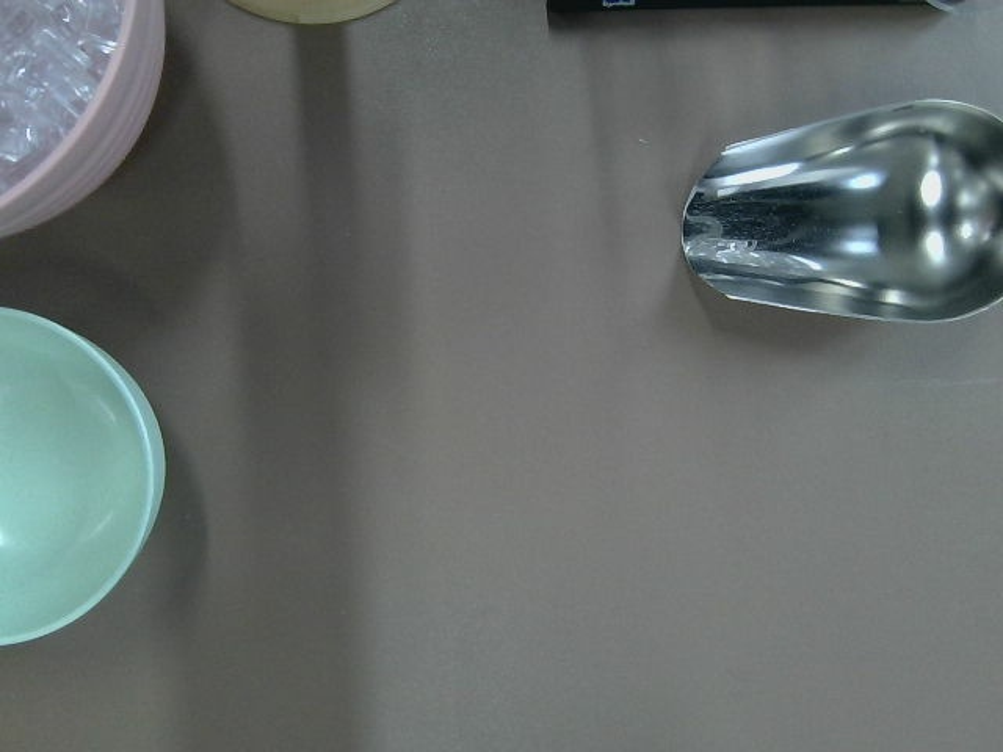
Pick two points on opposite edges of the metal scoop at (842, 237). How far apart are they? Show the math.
Real size: about 9.4 cm
Edge pixels: (842, 116), (842, 315)
Size in the image = 315 - 116 = 199 px
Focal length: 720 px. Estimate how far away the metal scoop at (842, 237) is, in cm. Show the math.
Depth = focal length * real size / size in the image = 720 * 9.4 / 199 = 34.0 cm
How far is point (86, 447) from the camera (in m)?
0.342
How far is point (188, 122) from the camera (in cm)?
34.2
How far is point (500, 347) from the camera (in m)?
0.349
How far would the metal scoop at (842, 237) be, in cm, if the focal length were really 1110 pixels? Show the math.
Depth = focal length * real size / size in the image = 1110 * 9.4 / 199 = 52.4 cm
